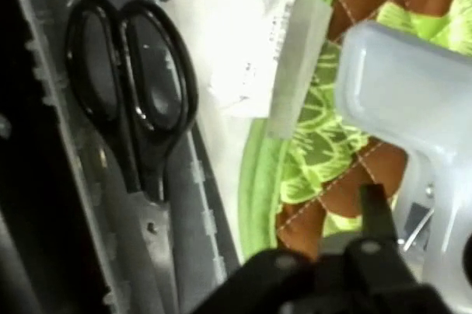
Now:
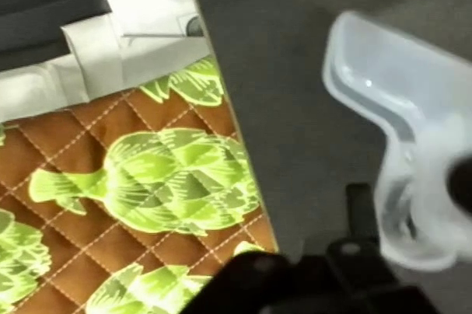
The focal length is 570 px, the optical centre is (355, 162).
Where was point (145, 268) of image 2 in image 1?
hidden
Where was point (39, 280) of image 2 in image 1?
[353, 158]
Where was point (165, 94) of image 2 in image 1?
out of view
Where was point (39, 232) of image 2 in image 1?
hidden
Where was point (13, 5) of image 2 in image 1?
out of view
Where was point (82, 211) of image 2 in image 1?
hidden
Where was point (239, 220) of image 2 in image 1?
out of view
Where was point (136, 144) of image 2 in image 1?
out of view
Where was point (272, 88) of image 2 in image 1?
out of view
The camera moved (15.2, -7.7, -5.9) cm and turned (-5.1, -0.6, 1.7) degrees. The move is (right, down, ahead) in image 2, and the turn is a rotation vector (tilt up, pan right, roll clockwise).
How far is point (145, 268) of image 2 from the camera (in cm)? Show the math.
Match in image 1: hidden, so can't triangulate
Depth by eye ~ 28.7 cm
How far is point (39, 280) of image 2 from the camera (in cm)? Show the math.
Match in image 1: (353, 158)
Lens distortion: small
With the camera's turn undone = (353, 158) rotated by (5.1, 0.6, -1.7) degrees = (358, 107)
Parallax in x = 358 - 39 = 319 px
Pixels from centre = 358 - 355 = 3 px
Depth = (focal length * move right - pixels from centre * move ahead) / parallax = (570 * 15.2 - 3 * (-5.9)) / 319 = (8664 - (-17.7)) / 319 = 8681.7 / 319 = 27.2 cm
